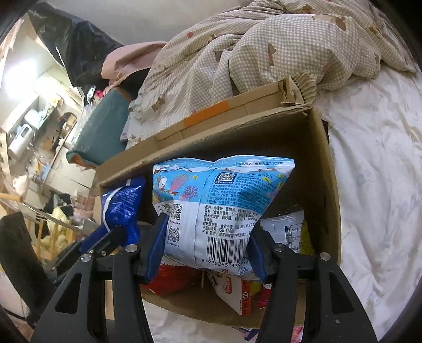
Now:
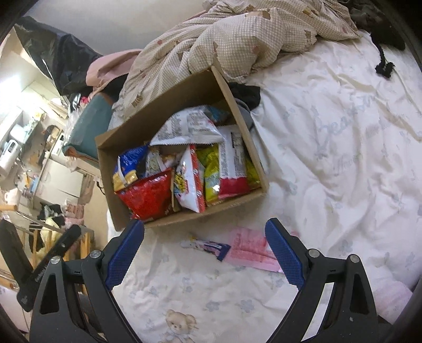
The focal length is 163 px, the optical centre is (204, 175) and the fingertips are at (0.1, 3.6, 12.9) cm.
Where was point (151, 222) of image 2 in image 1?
[166, 298]
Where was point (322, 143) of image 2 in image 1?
[390, 230]
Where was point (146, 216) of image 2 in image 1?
[161, 291]
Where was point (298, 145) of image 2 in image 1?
[366, 227]
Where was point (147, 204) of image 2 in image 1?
[162, 279]
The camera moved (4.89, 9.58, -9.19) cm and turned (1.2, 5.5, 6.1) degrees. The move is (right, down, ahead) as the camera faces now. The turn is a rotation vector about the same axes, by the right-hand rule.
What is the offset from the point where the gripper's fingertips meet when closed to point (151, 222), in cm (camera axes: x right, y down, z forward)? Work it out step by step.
Same point in image 1: (166, 298)
Lens distortion: too large to triangulate
Depth: about 25.3 cm
Right of the camera: about -8.8 cm
Down from the camera: about 7.9 cm
Offset = (right, down, depth) - fingertips = (-8.8, 7.9, 25.3) - (0.1, 3.6, 12.9) = (-8.9, 4.3, 12.4) cm
Is that point where the fingertips would close? no
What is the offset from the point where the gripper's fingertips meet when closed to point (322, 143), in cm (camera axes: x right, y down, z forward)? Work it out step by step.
Same point in image 1: (390, 230)
Lens distortion: too large to triangulate
Depth: about 20.1 cm
Right of the camera: about 18.3 cm
Down from the camera: about -5.0 cm
Offset = (right, down, depth) - fingertips = (18.3, -5.0, 20.1) - (0.1, 3.6, 12.9) = (18.2, -8.6, 7.2) cm
Is that point where the fingertips would close? no
